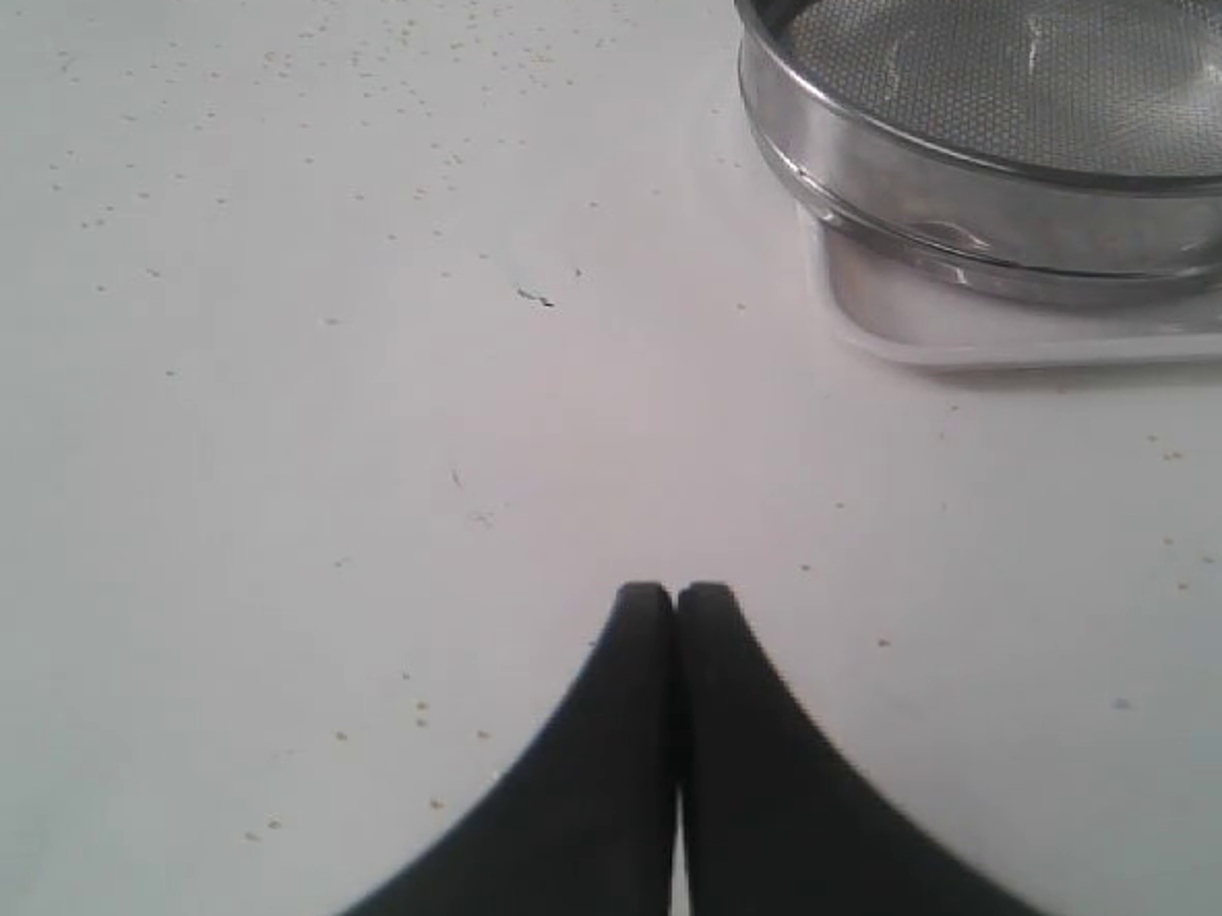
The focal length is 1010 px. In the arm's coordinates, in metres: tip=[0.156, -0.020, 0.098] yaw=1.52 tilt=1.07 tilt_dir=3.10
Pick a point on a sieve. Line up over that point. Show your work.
Sieve: pixel (1034, 102)
Going straight down, the gripper lands at: (674, 909)
Gap right in the picture ≈ 0.124 m
Gap up in the picture ≈ 0.246 m
Picture right, in the arm's axes = (cos(yaw), sin(yaw)) = (cos(1.52), sin(1.52)) = (0.051, 0.999)
Picture up, in the arm's axes = (-sin(yaw), cos(yaw)) = (-0.999, 0.051)
Move = gap right × picture right + gap up × picture up = 0.124 × (0.051, 0.999) + 0.246 × (-0.999, 0.051) = (-0.239, 0.136) m
Target = tip + move = (0.156, -0.020) + (-0.239, 0.136) = (-0.083, 0.116) m
Distance to move = √((-0.239)² + 0.136²) = 0.275 m
Already lined up (within 0.02 m)? 0.275 ≥ 0.02, so no
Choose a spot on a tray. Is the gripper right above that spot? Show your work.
Tray: pixel (1078, 331)
Going straight down, the gripper lands at: (674, 909)
Gap right in the picture ≈ 0.119 m
Gap up in the picture ≈ 0.154 m
Picture right, in the arm's axes = (cos(yaw), sin(yaw)) = (cos(1.52), sin(1.52)) = (0.051, 0.999)
Picture up, in the arm's axes = (-sin(yaw), cos(yaw)) = (-0.999, 0.051)
Move = gap right × picture right + gap up × picture up = 0.119 × (0.051, 0.999) + 0.154 × (-0.999, 0.051) = (-0.148, 0.127) m
Target = tip + move = (0.156, -0.020) + (-0.148, 0.127) = (0.008, 0.107) m
Distance to move = √((-0.148)² + 0.127²) = 0.195 m
Lined up (within 0.02 m)? 0.195 ≥ 0.02, so no
